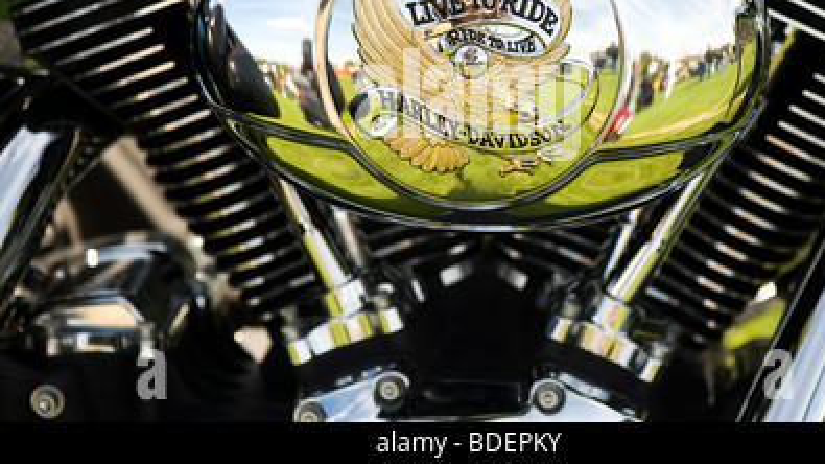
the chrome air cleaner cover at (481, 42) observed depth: 64.1 centimeters
